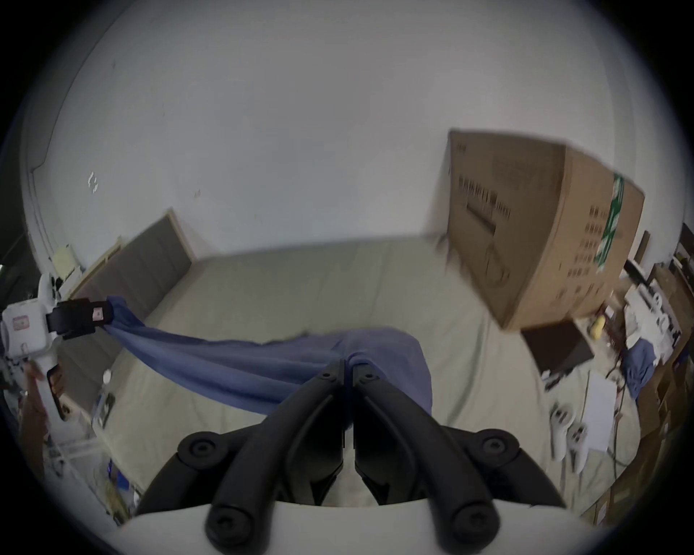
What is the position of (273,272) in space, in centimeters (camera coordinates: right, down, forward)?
(-30.9, -2.2, 83.1)

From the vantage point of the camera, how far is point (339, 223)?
0.935 m

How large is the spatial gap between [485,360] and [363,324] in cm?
33.8

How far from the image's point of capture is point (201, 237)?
1041 millimetres

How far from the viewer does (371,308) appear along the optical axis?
59.7 cm

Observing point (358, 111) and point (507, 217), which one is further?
point (358, 111)

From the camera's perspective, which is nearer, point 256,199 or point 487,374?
point 487,374

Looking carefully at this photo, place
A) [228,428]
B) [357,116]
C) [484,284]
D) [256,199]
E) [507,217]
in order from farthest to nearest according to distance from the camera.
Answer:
[256,199]
[357,116]
[484,284]
[507,217]
[228,428]

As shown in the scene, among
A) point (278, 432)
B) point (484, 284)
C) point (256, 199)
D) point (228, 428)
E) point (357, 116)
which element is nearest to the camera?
point (278, 432)

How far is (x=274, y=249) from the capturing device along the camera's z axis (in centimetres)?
99.8

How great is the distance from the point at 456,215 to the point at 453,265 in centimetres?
24.1

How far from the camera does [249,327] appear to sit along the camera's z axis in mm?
595

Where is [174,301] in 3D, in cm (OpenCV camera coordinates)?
(-84.5, 11.6, 77.9)

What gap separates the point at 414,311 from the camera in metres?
0.565

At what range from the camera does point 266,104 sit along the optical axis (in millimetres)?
604

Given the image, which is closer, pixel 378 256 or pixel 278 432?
pixel 278 432

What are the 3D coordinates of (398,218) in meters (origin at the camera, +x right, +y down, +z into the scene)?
(0.236, -0.271, 0.893)

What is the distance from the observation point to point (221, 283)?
0.830 metres

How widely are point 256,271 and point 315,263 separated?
0.901 feet

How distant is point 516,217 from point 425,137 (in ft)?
1.684

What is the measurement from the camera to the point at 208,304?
725mm

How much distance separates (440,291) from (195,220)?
51.24 inches

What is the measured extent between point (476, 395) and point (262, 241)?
43.39 inches
